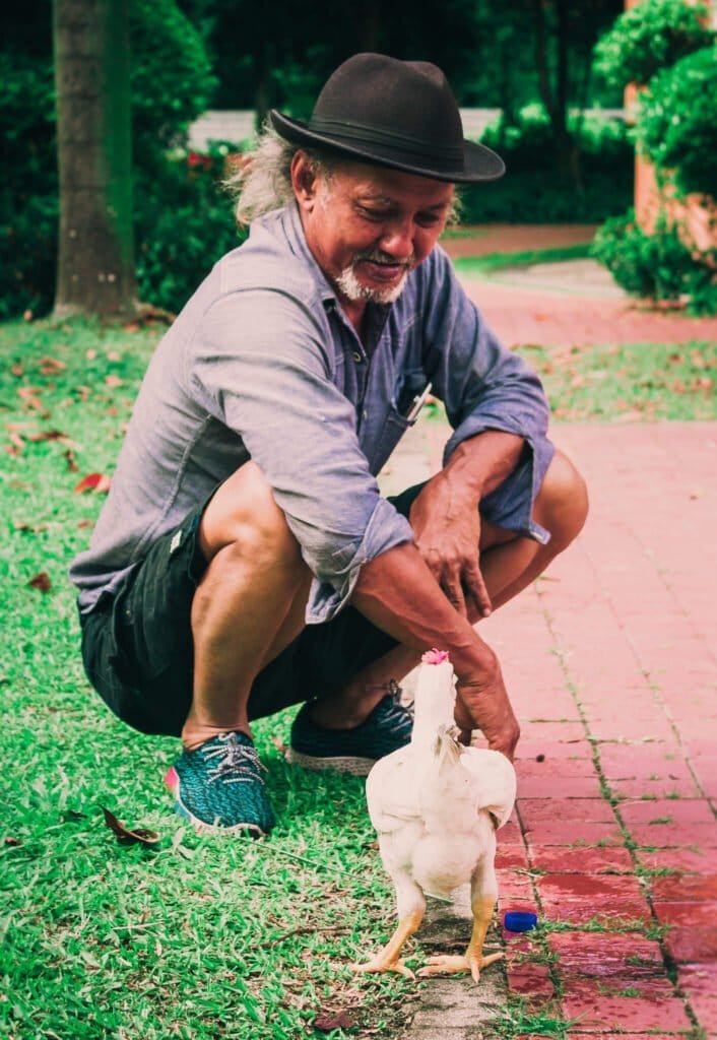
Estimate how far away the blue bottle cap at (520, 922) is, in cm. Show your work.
Endpoints: (502, 921), (537, 923)
Physical size ≈ 6.4 cm
Size in pixels = √((537 − 502)² + (923 − 921)²) = 35 px
Focal length ≈ 1450 px
Distance = focal length × physical size / size in pixels = 1450 × 6.4 / 35 = 265.1 cm
